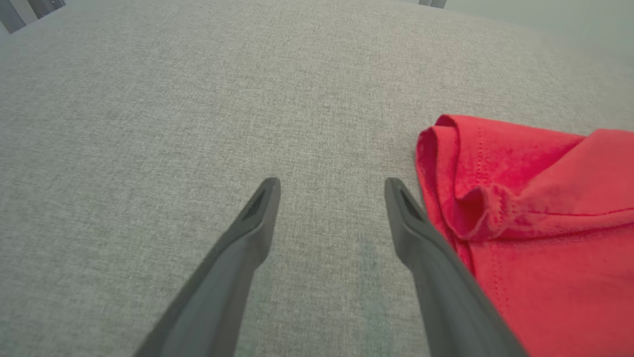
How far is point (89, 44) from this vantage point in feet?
0.689

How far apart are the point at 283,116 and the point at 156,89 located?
90 millimetres

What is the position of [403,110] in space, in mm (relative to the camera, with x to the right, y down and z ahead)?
(61, -48, 182)

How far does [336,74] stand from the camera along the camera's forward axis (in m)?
0.201

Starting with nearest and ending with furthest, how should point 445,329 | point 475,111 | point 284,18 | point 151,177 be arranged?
point 445,329 < point 151,177 < point 475,111 < point 284,18

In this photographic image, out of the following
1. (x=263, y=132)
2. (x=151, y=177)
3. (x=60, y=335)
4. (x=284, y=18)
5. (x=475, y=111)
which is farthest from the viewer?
(x=284, y=18)

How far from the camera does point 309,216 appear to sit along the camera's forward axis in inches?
5.33

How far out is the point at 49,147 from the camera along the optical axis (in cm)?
14.7

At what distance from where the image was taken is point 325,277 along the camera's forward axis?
122mm

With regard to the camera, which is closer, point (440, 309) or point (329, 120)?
point (440, 309)

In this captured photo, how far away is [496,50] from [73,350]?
373 millimetres

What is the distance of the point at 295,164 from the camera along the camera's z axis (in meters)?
0.151

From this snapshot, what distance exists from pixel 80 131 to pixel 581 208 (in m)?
0.280

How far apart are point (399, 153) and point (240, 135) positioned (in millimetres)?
97

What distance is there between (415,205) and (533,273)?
8.4 cm

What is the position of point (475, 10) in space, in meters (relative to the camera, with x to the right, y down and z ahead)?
(0.406, -0.429, 0.633)

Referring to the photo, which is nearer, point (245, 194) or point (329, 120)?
point (245, 194)

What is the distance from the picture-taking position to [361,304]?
0.117 meters

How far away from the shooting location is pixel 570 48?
0.285m

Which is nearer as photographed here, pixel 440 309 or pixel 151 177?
pixel 440 309

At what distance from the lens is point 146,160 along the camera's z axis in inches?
5.75

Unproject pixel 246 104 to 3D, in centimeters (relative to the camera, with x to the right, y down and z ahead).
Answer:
(-4.6, -4.9, 17.5)
